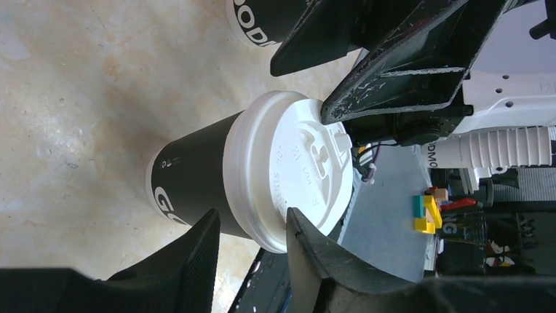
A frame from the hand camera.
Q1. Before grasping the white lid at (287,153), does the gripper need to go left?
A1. no

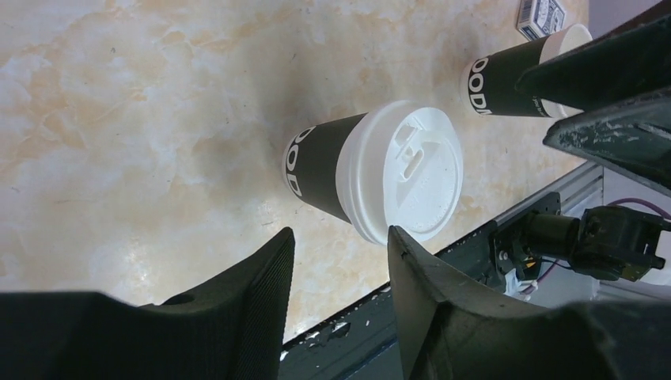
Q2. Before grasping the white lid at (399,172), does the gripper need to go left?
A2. no

